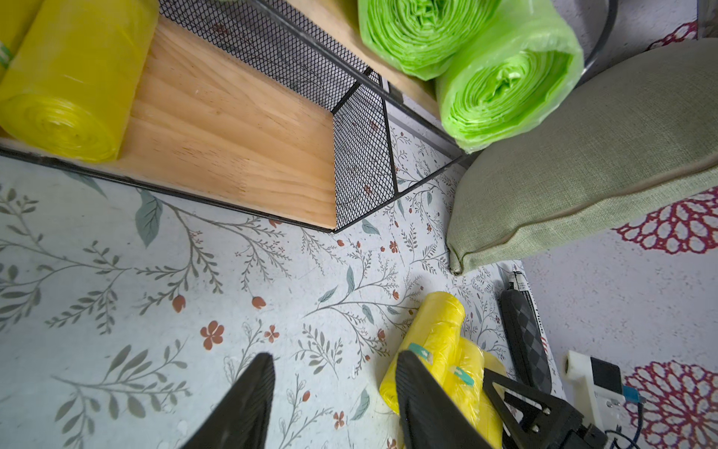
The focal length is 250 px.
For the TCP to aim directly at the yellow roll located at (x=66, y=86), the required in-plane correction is 139 millimeters to the left and 89 millimeters up.
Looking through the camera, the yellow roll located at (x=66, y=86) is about 126 millimeters away.
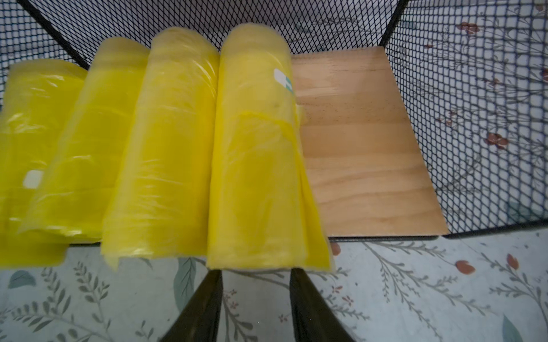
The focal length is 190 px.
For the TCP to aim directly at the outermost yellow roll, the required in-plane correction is 3 millimeters to the left and 55 millimeters up.
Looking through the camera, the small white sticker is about 105 millimeters away.
